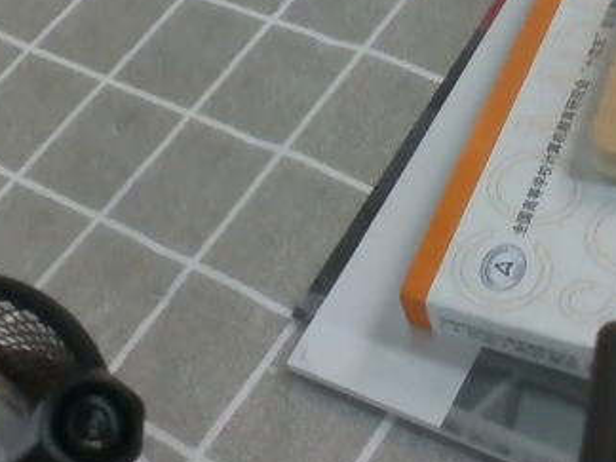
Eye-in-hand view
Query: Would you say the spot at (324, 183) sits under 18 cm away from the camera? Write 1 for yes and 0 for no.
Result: 0
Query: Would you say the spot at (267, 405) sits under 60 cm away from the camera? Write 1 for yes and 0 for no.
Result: 1
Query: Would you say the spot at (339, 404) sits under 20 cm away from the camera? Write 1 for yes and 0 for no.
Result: 0
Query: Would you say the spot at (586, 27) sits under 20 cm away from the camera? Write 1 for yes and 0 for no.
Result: 0
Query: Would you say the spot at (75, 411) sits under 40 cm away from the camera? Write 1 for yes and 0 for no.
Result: 1
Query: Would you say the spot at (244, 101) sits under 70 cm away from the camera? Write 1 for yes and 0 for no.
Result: 1
